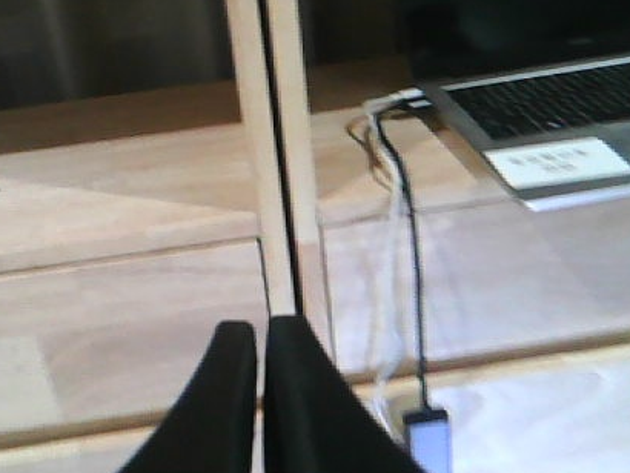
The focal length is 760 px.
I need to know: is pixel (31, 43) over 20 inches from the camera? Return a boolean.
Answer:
true
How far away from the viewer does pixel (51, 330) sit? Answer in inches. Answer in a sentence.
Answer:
Along the camera's viewing axis, pixel (51, 330) is 21.2 inches out.
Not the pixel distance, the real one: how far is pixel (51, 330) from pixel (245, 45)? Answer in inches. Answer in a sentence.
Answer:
The real-world distance between pixel (51, 330) and pixel (245, 45) is approximately 9.7 inches.
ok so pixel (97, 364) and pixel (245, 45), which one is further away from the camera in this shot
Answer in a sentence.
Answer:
Of pixel (97, 364) and pixel (245, 45), the more remote from the camera is pixel (97, 364).
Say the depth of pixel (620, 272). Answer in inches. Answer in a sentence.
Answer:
The depth at pixel (620, 272) is 23.4 inches.
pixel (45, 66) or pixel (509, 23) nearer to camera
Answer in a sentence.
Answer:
Weighing pixel (45, 66) against pixel (509, 23) for camera distance, the nearer is pixel (509, 23).
